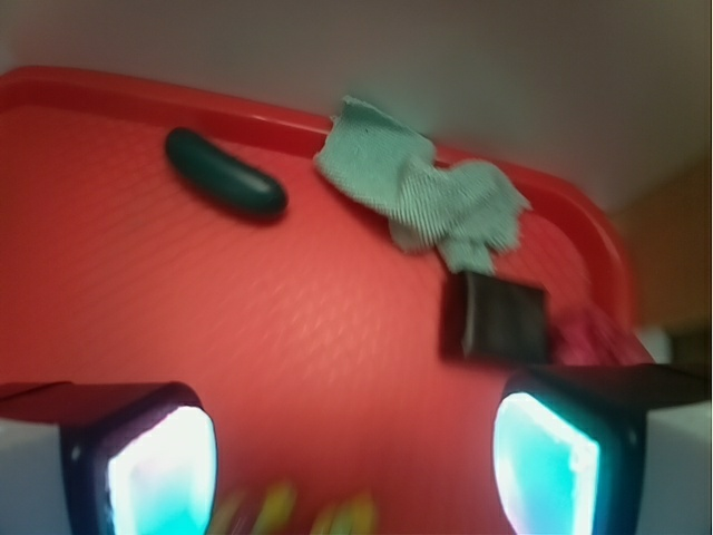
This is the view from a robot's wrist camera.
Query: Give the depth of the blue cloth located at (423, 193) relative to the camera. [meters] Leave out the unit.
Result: 0.199
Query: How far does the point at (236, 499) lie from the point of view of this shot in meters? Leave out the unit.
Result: 0.163
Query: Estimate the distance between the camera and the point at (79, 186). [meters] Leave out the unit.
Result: 0.197
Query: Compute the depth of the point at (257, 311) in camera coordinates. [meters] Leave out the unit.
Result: 0.192
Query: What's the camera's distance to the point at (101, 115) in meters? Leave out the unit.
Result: 0.212
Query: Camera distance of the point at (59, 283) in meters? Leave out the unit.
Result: 0.182
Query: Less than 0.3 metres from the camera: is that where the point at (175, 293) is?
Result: Yes
